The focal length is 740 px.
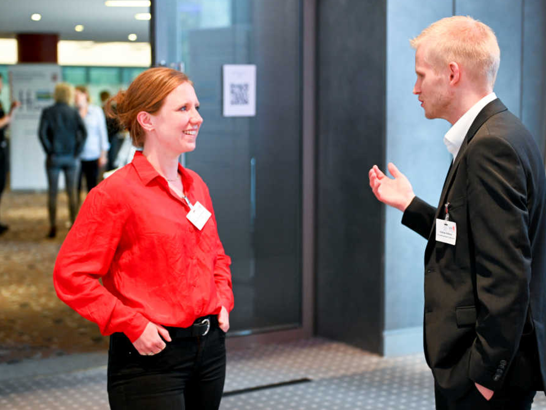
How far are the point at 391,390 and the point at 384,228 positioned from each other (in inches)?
39.3

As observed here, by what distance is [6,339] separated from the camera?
16.1 ft

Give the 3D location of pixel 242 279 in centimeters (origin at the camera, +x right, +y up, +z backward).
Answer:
(-20, -48, -481)

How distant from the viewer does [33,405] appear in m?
3.76

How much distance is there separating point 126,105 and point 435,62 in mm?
865

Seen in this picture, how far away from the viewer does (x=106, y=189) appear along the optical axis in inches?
77.9

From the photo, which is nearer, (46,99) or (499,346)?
(499,346)

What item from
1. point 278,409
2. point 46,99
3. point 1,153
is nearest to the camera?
point 278,409

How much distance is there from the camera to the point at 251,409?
3700 mm

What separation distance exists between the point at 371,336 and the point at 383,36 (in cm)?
184

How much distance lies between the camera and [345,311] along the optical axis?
4834 millimetres

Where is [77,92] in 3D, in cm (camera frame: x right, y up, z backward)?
(-249, 143, -947)

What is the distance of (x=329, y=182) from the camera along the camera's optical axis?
4.91 metres

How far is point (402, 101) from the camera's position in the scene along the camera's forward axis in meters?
4.47

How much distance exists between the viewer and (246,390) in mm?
3968

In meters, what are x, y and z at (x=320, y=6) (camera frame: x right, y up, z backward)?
(0.31, 1.31, -4.89)

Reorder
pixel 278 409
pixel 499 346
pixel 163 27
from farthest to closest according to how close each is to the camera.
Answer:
pixel 163 27 → pixel 278 409 → pixel 499 346

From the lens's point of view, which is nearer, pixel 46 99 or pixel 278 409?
pixel 278 409

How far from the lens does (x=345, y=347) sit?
479 centimetres

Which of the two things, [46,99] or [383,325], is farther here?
[46,99]

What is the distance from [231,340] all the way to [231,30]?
1.95 metres

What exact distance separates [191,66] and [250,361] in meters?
1.82

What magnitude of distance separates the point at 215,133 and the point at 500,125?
3022mm
